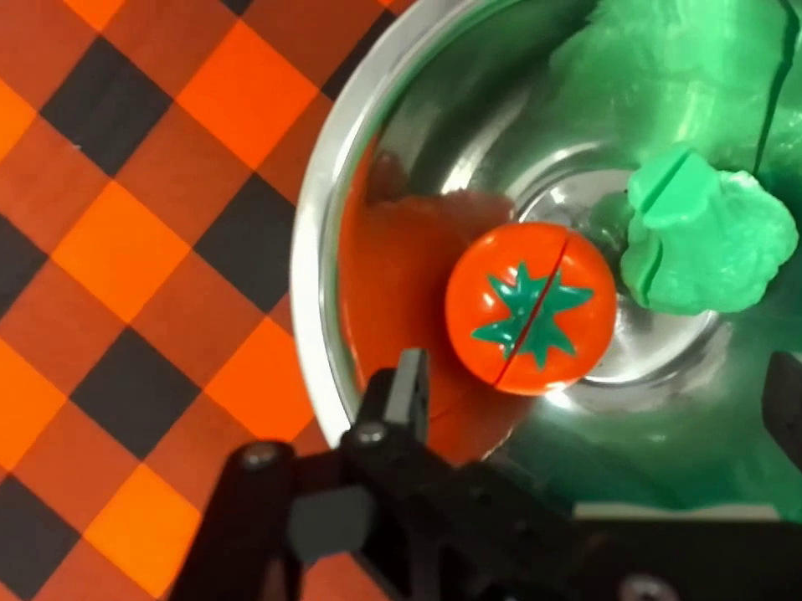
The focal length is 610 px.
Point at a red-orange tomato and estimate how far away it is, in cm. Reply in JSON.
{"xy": [532, 285], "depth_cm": 20.6}
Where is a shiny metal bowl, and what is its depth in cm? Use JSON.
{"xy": [658, 415], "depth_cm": 22.7}
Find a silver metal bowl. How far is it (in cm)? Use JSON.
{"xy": [449, 72], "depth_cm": 18.2}
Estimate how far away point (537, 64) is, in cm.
19.4
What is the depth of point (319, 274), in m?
0.181
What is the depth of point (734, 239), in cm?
19.6
